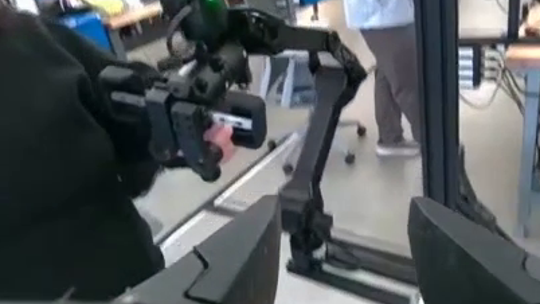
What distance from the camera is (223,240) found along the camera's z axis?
0.265 feet

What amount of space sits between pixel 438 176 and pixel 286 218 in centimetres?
28.0

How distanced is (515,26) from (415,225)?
74.32 inches

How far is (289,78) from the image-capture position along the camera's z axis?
2.589 metres

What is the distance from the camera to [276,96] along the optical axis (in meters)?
2.714

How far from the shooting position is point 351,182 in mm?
2567

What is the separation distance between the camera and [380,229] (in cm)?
213.3

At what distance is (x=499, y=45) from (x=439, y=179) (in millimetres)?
1430

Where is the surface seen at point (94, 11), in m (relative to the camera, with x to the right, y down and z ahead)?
(-1.275, -1.031, 3.285)

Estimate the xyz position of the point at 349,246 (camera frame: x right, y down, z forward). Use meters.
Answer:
(0.149, 0.174, 0.800)

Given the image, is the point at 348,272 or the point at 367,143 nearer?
the point at 348,272

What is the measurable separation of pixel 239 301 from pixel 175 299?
0.46 inches

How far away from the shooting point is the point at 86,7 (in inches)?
131.58

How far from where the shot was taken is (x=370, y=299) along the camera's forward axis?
69.0 cm

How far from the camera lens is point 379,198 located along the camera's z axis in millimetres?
2360

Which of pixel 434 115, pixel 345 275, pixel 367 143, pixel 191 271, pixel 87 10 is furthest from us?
pixel 87 10

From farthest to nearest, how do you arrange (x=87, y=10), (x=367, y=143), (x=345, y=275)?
(x=87, y=10)
(x=367, y=143)
(x=345, y=275)

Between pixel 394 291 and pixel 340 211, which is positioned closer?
pixel 394 291

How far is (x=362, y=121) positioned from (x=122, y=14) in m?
1.936

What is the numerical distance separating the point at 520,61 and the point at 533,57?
0.047m

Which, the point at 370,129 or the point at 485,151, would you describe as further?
the point at 370,129

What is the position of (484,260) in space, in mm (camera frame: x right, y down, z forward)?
(35, 18, 69)

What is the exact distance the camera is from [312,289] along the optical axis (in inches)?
73.31
